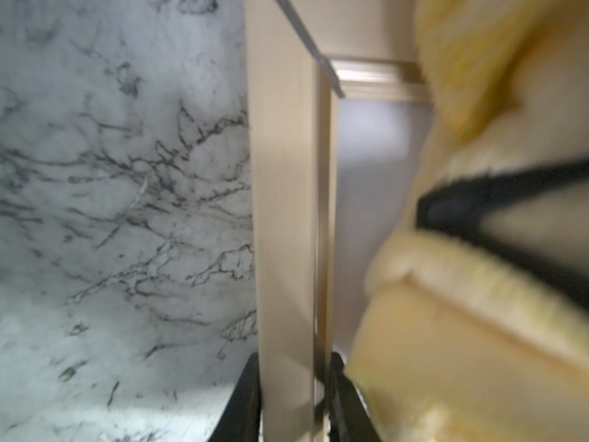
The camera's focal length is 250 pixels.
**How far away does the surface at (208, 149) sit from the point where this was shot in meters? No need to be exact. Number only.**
0.08

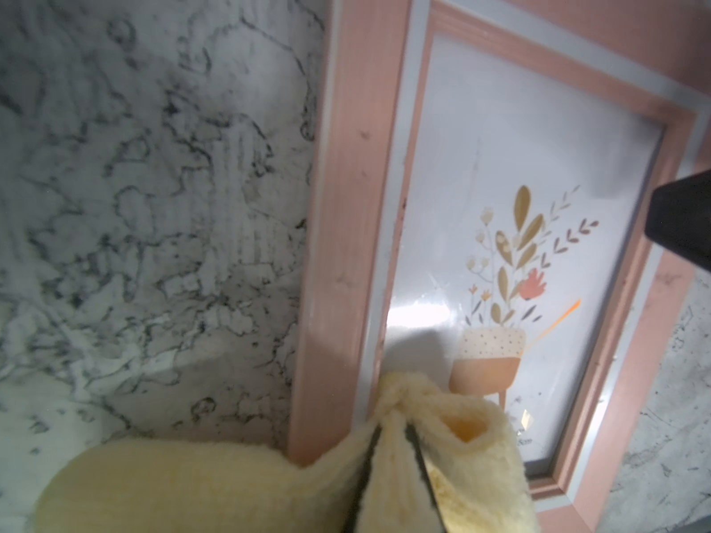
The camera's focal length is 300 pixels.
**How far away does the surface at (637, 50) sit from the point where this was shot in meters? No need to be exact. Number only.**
0.08

